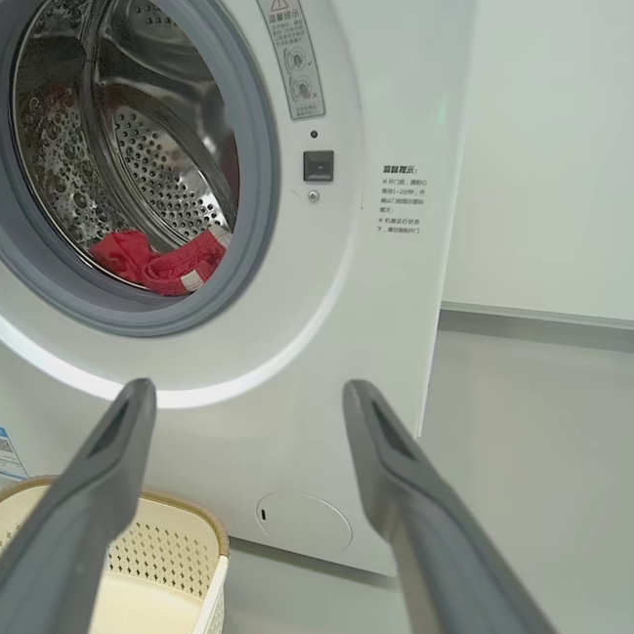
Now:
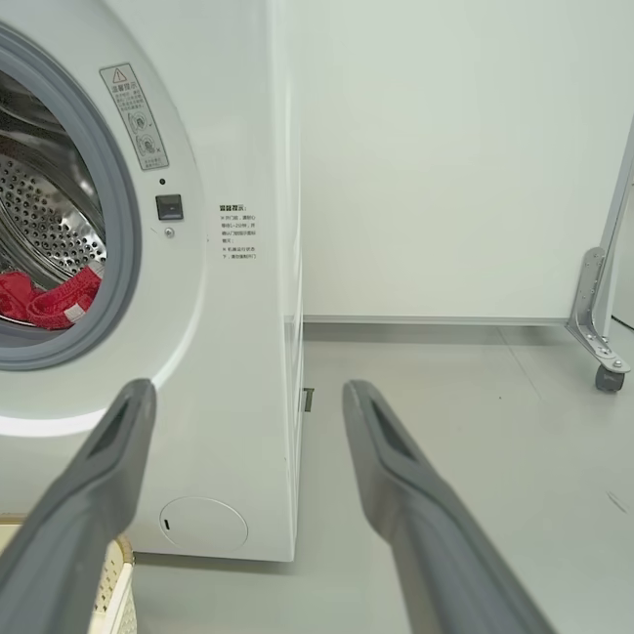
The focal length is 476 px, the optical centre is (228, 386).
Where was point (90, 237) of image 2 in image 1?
[206, 199]
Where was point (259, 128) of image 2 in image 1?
[449, 69]
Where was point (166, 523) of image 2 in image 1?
[263, 513]
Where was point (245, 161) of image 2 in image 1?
[425, 111]
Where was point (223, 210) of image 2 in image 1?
[387, 172]
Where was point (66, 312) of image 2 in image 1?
[183, 278]
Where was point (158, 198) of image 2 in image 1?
[306, 154]
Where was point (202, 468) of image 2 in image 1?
[310, 463]
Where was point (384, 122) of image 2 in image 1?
[556, 81]
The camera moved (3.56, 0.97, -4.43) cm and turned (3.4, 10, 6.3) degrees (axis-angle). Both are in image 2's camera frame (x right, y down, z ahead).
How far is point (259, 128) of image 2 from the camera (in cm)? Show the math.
In image 1: (449, 69)
Lens distortion: too large to triangulate
Depth ≈ 33.4 cm
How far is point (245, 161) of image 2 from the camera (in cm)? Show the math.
In image 1: (425, 111)
Lens distortion: small
Corrected for the turn = (425, 111) rotated by (-3.4, -10, -6.3) degrees = (302, 146)
Parallax in x = 302 - 245 = 57 px
Pixels from centre = 302 - 228 = 74 px
Depth = (focal length × move right - pixels from centre × move ahead) / parallax = (476 × 3.56 - 74 × (-4.43)) / 57 = (1694.56 - (-327.82)) / 57 = 2022.38 / 57 = 35.5 cm
